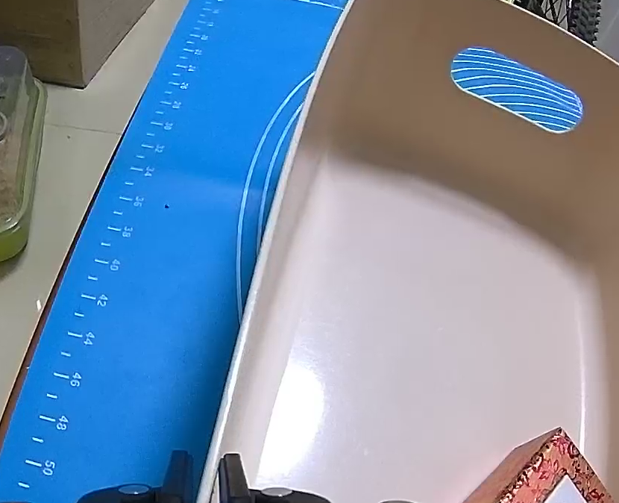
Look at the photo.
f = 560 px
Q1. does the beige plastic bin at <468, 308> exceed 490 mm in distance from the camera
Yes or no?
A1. no

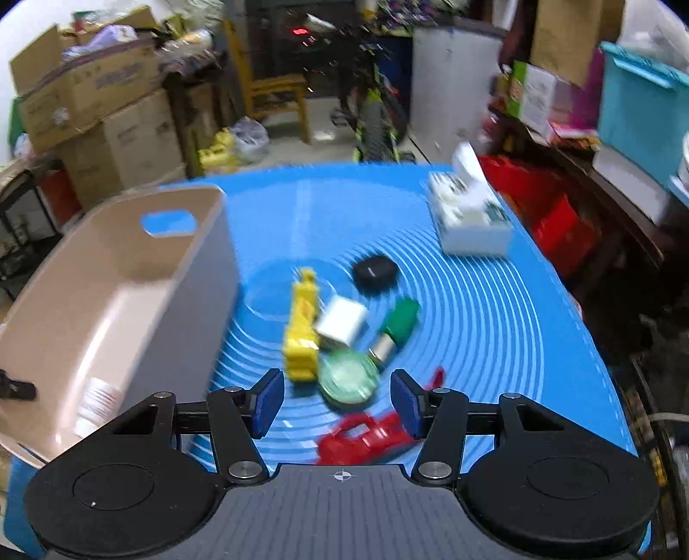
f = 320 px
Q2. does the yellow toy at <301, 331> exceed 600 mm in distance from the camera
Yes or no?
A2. no

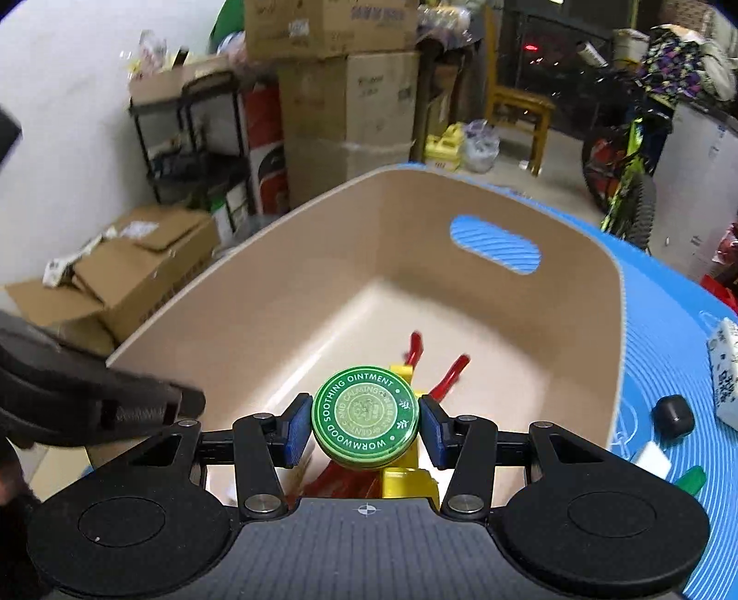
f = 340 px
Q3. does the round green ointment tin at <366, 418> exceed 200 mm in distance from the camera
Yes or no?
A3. no

